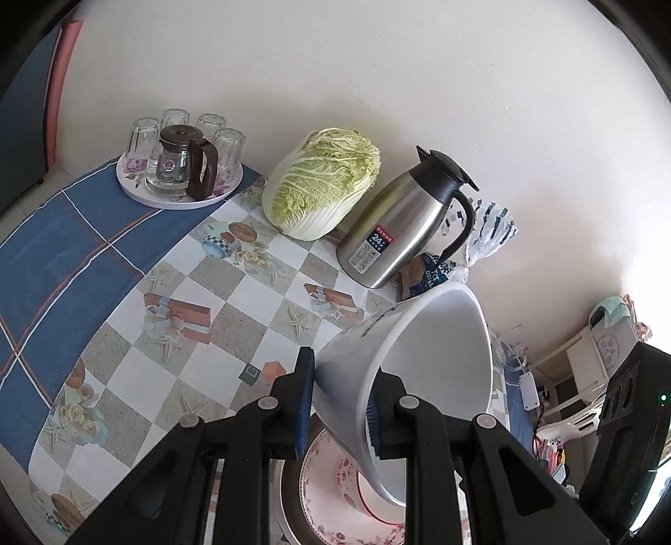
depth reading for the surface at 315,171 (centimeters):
35
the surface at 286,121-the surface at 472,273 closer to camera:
surface at 286,121
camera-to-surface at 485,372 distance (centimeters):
14
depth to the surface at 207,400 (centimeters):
24
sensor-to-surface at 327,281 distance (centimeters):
45
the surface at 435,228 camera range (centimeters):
42
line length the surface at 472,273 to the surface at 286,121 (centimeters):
56
